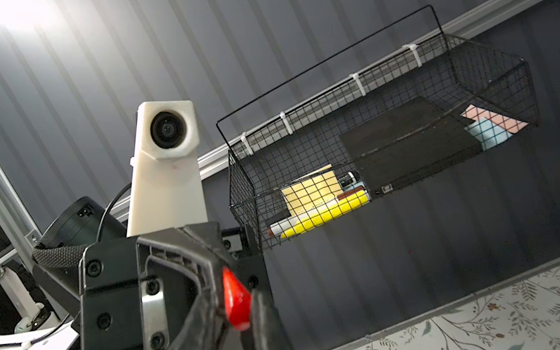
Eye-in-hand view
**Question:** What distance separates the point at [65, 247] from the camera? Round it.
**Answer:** The depth is 20 centimetres.

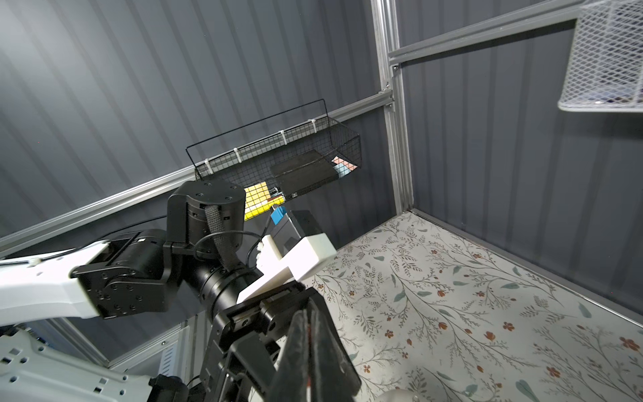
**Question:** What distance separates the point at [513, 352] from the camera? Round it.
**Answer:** The depth is 39 centimetres.

